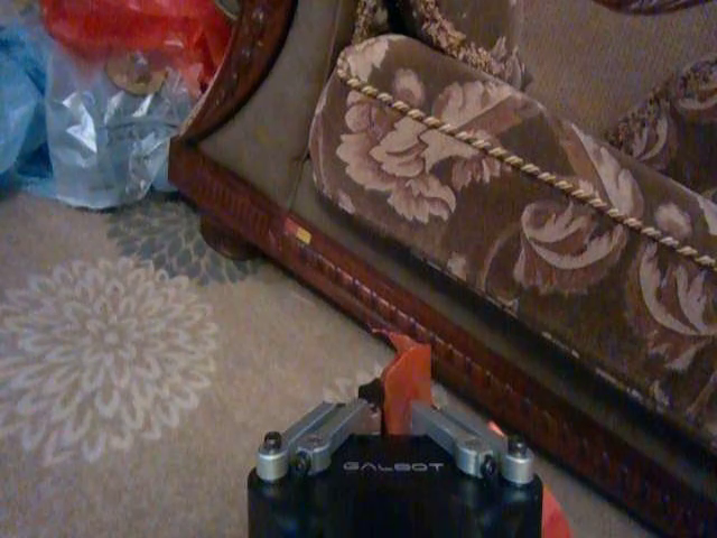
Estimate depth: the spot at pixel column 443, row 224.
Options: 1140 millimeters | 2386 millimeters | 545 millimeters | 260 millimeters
545 millimeters
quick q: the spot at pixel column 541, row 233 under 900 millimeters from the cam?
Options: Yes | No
Yes
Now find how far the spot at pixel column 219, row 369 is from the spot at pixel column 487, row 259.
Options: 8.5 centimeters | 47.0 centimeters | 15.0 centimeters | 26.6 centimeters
47.0 centimeters
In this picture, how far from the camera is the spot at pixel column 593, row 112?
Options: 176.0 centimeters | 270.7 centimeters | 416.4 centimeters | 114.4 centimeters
114.4 centimeters
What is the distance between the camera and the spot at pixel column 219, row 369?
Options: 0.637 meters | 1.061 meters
0.637 meters
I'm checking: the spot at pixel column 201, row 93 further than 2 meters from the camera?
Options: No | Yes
No
